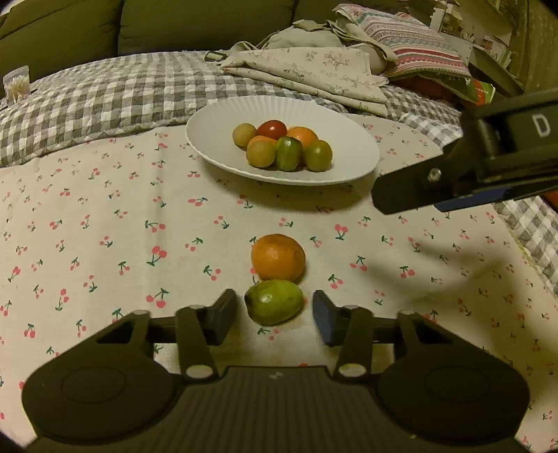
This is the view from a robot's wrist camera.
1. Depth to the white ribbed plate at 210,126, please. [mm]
It's roughly 271 millimeters from the lens.
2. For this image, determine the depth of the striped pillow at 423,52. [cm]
The depth is 44.7 centimeters.
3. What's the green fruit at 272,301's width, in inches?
Roughly 1.4 inches.
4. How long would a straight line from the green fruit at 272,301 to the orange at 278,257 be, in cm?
Approximately 3.0 centimeters.
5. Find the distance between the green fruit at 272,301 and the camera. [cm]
Somewhere near 14.7 centimeters.
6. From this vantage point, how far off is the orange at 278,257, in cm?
About 16.4 centimeters from the camera.
